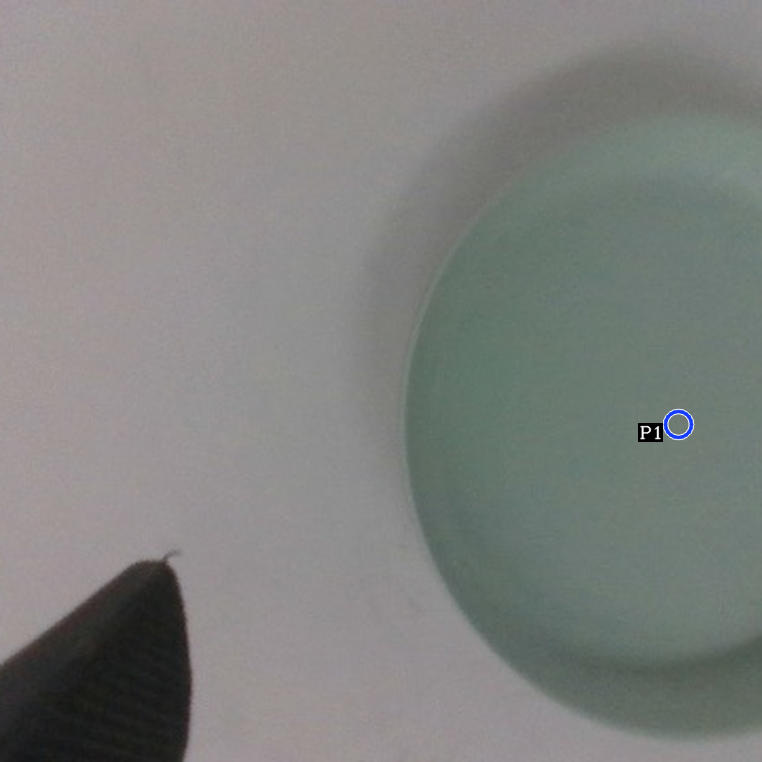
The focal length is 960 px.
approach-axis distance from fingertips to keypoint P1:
18.7 cm
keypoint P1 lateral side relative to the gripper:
right
